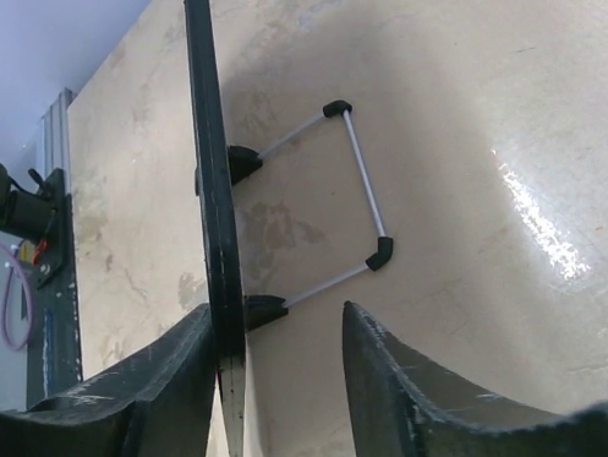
the spot at (418, 10) depth from viewpoint (centimetres): 39.9
camera range to the spot at (410, 10) (centimetres): 40.4
estimated depth of the spot at (218, 34) (centimetres): 58.9
